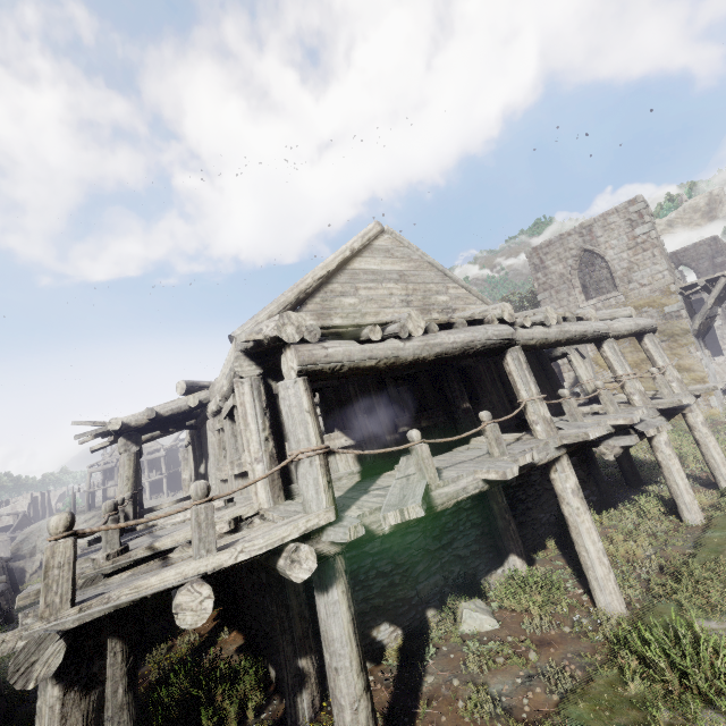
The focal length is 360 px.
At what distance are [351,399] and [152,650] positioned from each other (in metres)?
7.16

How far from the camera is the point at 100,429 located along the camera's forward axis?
9.69 metres

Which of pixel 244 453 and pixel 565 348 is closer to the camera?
pixel 244 453

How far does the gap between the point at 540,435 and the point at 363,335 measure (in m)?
3.76

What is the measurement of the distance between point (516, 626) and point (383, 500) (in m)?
3.87

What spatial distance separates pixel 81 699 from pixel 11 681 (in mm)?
577

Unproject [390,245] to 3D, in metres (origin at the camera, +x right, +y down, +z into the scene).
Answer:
(0.75, -3.17, 9.80)

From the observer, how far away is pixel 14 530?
57.3m

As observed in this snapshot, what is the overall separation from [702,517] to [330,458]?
866 centimetres

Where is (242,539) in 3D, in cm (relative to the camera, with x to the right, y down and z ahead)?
(-129, 188, 387)

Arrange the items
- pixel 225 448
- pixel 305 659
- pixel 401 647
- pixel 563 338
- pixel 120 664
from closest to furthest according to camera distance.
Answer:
pixel 120 664 → pixel 305 659 → pixel 401 647 → pixel 563 338 → pixel 225 448

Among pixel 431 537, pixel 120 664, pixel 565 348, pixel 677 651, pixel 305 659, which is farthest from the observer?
pixel 565 348

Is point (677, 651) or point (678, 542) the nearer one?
point (677, 651)

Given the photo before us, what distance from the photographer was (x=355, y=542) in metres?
4.13

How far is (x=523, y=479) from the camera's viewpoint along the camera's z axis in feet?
30.2

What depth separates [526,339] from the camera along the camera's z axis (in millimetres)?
7488

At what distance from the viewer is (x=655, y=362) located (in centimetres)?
1052

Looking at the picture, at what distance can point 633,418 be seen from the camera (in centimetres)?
725

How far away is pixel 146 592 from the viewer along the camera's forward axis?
121 inches

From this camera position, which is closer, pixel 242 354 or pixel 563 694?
pixel 563 694

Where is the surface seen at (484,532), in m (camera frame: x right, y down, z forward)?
(2.64, 3.66, 7.84)

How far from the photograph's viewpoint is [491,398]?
972 cm

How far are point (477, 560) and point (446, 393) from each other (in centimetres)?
358
